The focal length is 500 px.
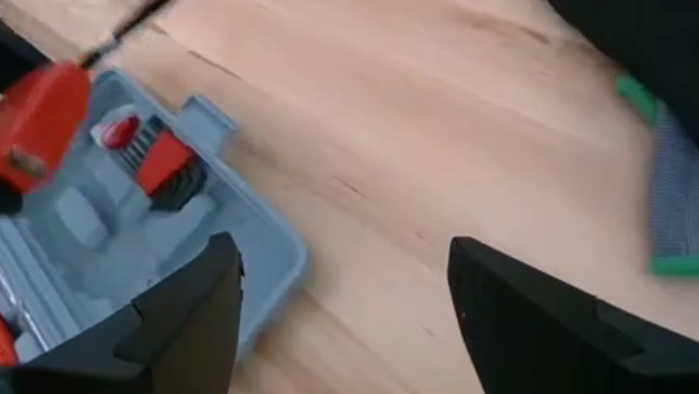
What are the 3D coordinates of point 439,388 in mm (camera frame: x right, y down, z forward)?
(38, 82, 222)

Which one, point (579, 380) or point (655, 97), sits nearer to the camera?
point (579, 380)

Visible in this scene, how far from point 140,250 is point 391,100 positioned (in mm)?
165

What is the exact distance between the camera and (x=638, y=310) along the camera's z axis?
0.685 ft

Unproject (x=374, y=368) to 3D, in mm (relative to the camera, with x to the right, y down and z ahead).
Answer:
(11, 78, 232)

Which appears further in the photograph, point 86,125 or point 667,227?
point 86,125

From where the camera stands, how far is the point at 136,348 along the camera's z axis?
59 mm

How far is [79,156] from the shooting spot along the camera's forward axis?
32.0cm

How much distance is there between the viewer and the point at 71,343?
0.06m

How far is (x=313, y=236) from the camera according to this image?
0.854ft

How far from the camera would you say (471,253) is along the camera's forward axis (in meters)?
0.10

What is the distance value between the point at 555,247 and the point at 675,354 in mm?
167

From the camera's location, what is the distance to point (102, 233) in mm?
292

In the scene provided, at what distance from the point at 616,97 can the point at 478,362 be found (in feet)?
0.60

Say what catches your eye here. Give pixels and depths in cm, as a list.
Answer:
- black glove (695, 37): 20.7 cm

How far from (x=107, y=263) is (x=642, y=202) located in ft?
0.90

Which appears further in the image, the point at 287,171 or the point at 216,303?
the point at 287,171

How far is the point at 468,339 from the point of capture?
10.1 centimetres
